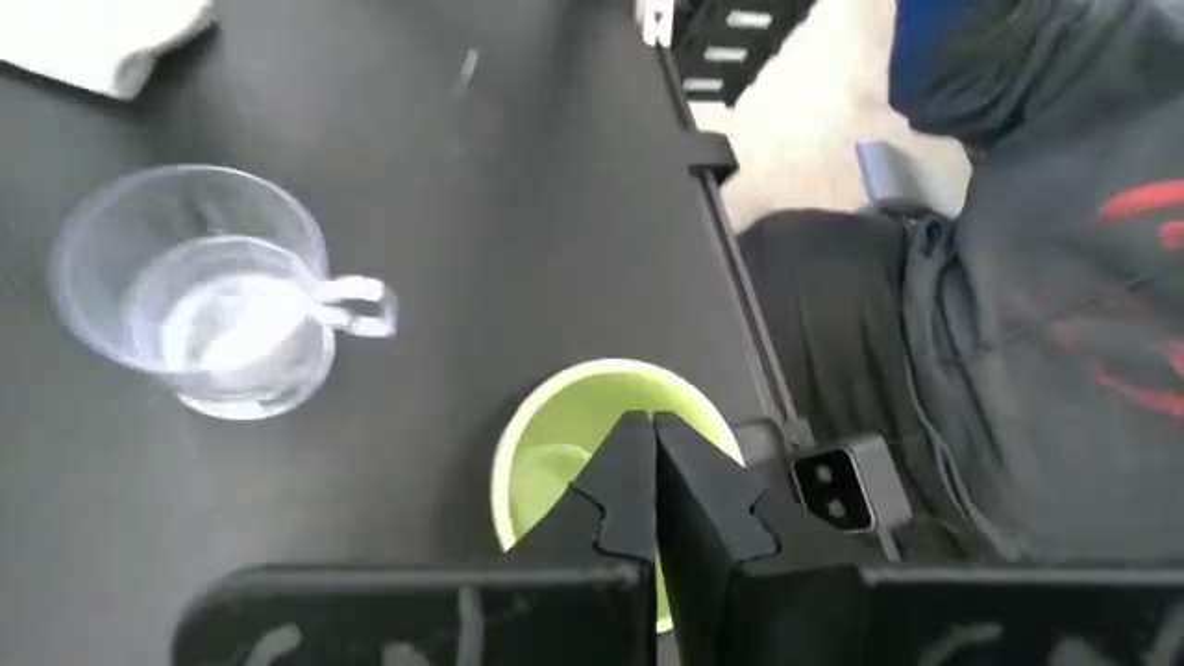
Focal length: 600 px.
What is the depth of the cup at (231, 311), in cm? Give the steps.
Physical size ≈ 11.3 cm
Edges: (104, 189), (314, 390)
Size in the image = √((314 − 104)² + (390 − 189)²) = 291 px
Depth = focal length × physical size ÷ size in the image = 600 × 11.3 ÷ 291 = 23.3 cm
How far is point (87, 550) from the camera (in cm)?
23.7
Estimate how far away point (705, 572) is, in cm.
7.0
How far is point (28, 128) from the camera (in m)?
0.28
